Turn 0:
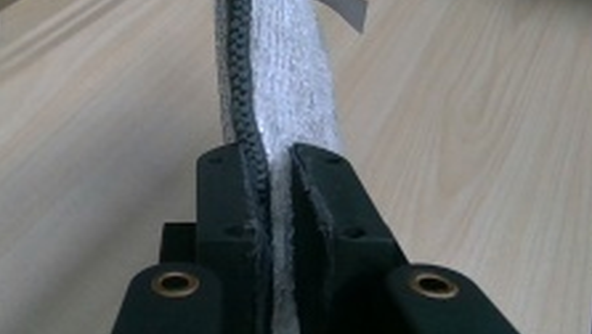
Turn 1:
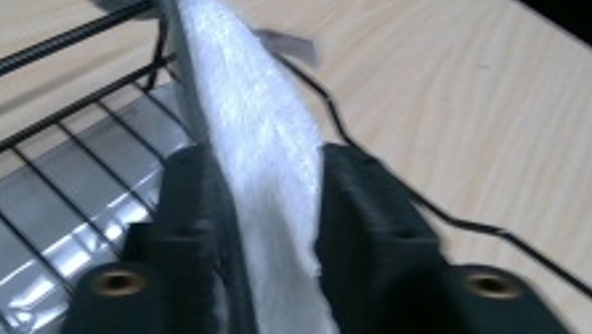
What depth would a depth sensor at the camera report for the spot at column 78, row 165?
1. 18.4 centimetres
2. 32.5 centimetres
1. 18.4 centimetres
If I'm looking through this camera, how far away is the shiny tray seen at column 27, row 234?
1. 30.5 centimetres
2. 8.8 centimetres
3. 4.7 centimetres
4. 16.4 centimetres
4. 16.4 centimetres
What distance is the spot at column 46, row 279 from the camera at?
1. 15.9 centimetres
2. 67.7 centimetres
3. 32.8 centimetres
1. 15.9 centimetres
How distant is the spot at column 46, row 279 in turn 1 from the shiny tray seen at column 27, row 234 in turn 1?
1.5 centimetres
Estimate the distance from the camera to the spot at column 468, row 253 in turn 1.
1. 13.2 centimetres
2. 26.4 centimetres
2. 26.4 centimetres
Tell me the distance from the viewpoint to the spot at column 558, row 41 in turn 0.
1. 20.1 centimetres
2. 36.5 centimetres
2. 36.5 centimetres
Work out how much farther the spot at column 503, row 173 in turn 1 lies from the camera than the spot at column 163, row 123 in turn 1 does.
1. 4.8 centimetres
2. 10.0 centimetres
2. 10.0 centimetres
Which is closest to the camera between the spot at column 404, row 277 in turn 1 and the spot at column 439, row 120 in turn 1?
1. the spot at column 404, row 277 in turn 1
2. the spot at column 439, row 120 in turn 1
1. the spot at column 404, row 277 in turn 1
